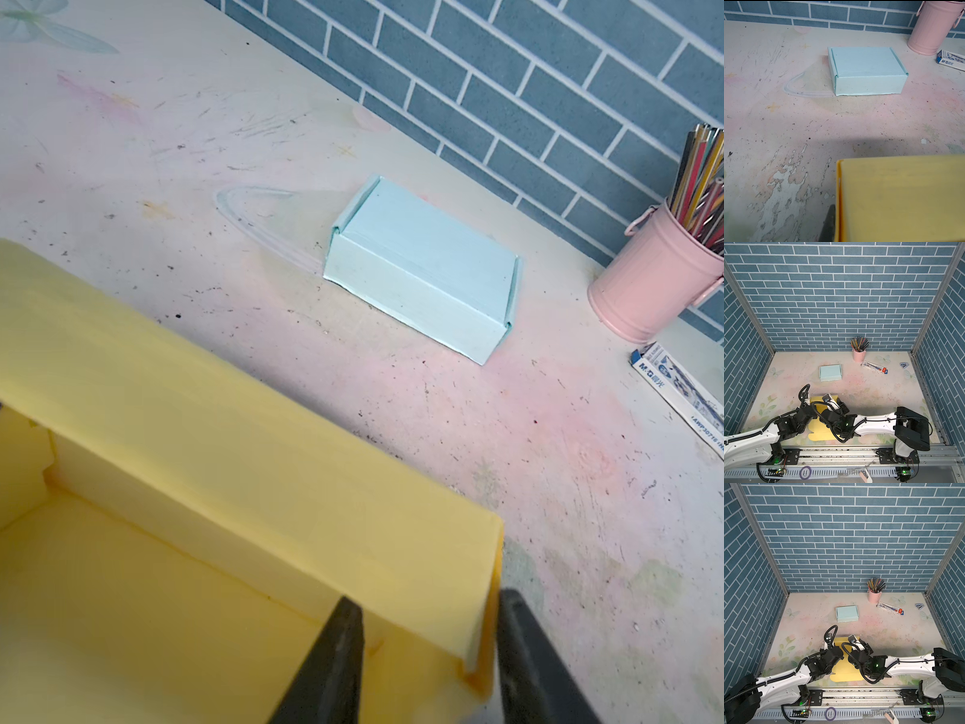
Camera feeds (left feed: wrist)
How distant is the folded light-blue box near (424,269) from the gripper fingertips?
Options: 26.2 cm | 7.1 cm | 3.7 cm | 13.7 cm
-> 26.2 cm
